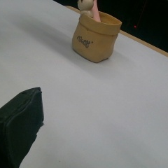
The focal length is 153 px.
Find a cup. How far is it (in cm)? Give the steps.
Pixel: (95, 36)
Edges: (75, 29), (114, 42)
Apparent span = √((114 - 75)² + (42 - 29)²) = 41 px
Real span ≈ 7.6 cm
Depth = focal length · real span / apparent span = 153 · 7.6 / 41 = 28.4 cm
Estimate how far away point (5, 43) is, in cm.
28.0
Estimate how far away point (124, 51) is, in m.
0.37
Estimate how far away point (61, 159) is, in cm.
14.2
